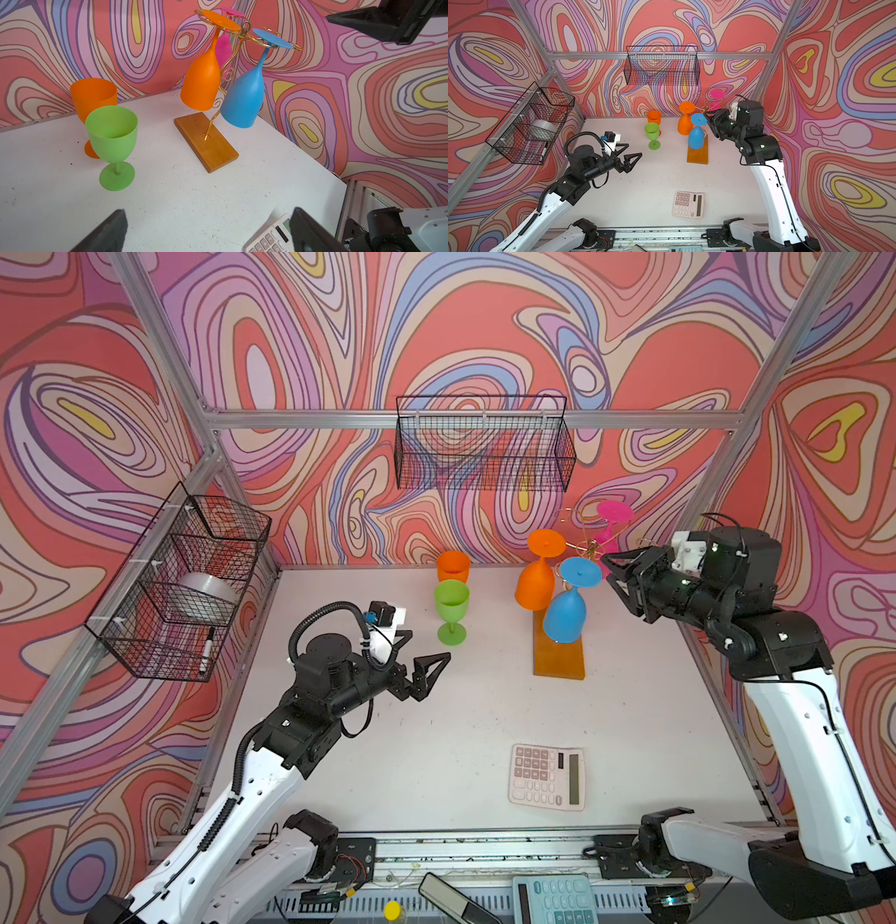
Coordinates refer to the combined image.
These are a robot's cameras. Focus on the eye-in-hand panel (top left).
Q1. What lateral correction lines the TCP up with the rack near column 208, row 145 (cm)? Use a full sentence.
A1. The sideways correction needed to align the end effector with the rack near column 208, row 145 is 1.4 centimetres right.

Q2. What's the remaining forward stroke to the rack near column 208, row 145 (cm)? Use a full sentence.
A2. For the fingertips to be even with the rack near column 208, row 145, the arm must advance 38.9 centimetres.

